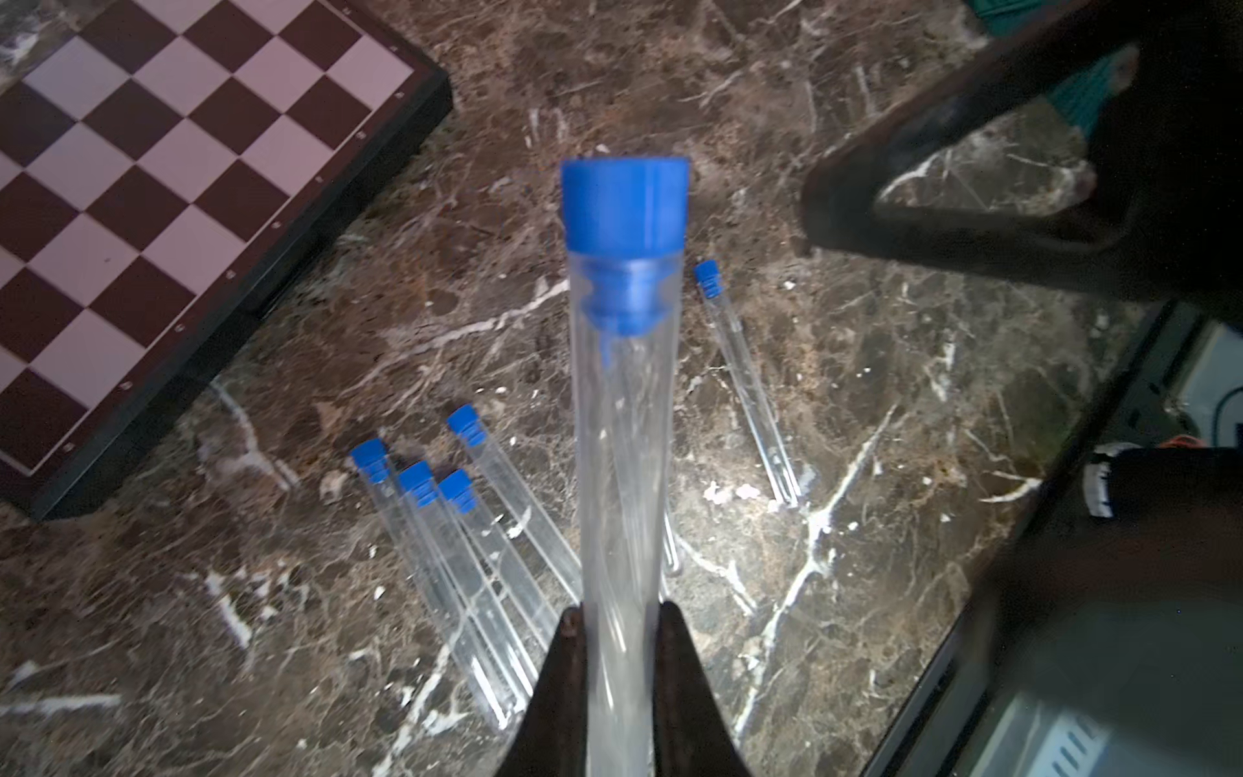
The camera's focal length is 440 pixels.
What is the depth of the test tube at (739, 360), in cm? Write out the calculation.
Real size ≈ 15.9 cm
Edge pixels: (703, 262), (793, 506)
Apparent size = √((793 − 703)² + (506 − 262)²) = 260 px
Depth = focal length × real size ÷ apparent size = 440 × 15.9 ÷ 260 = 26.9 cm
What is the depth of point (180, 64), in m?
0.228
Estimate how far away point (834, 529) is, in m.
0.285
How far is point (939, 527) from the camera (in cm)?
29.9
